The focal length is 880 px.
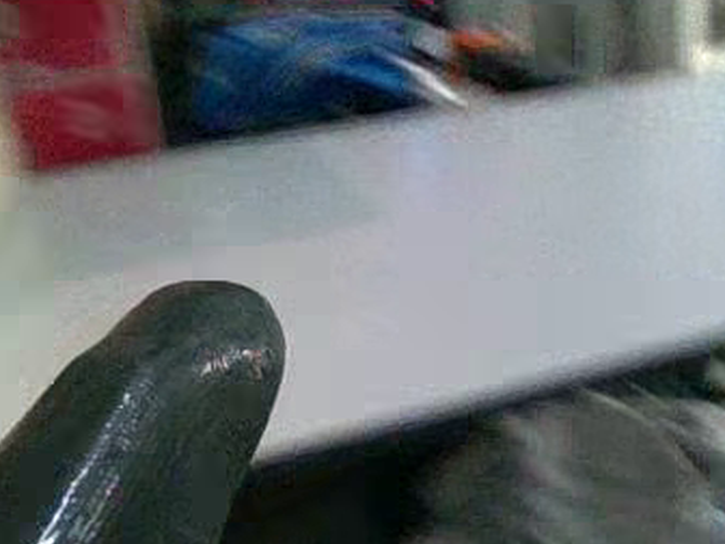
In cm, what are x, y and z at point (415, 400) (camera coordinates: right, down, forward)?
(2.7, 6.3, 43.7)

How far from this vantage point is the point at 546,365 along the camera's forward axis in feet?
1.49

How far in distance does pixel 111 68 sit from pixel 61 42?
0.06 m

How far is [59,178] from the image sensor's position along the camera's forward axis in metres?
0.97

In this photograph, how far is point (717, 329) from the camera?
0.47 meters

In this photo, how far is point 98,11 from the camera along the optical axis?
3.231 feet

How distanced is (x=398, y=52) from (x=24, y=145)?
1.484 feet

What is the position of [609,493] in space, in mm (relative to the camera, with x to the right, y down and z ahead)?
(290, 260, 1016)

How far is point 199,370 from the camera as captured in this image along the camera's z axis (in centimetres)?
8.3

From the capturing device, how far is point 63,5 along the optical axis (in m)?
0.97

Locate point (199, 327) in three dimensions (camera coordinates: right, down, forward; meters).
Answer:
(-0.015, 0.005, 0.087)

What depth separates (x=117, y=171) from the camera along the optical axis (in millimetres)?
975

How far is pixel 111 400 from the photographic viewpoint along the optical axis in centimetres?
7.4

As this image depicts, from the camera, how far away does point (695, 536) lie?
96.9 centimetres
